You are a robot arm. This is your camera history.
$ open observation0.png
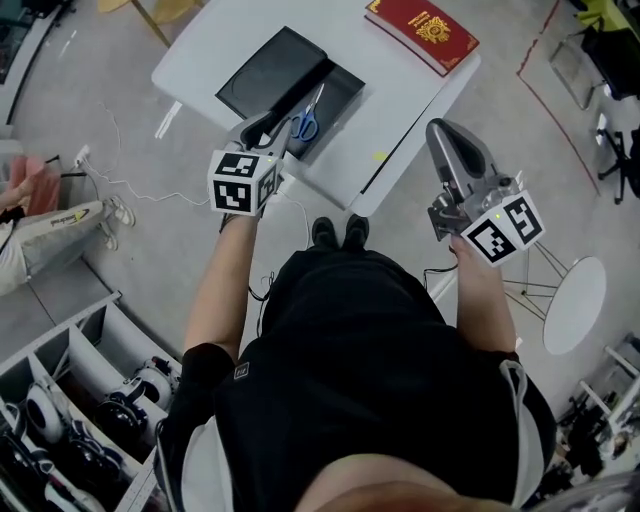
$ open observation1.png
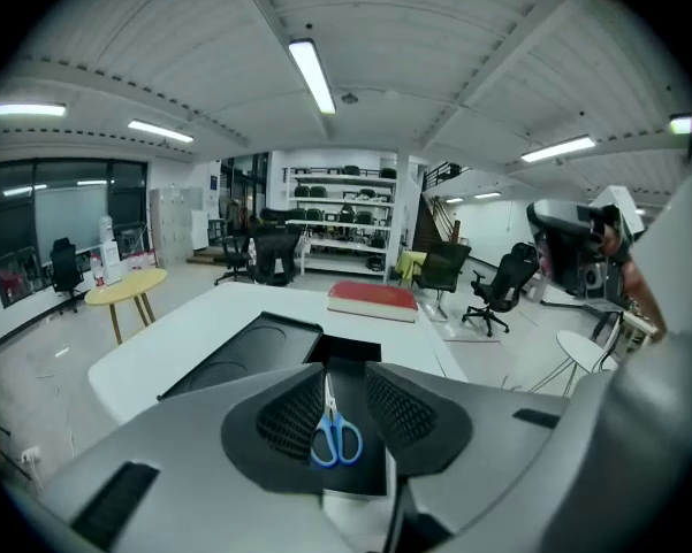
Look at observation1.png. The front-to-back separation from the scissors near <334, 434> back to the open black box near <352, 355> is 6 in.
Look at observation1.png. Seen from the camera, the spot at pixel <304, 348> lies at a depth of 11 in.
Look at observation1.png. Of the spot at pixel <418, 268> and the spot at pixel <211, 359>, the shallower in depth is the spot at pixel <211, 359>.
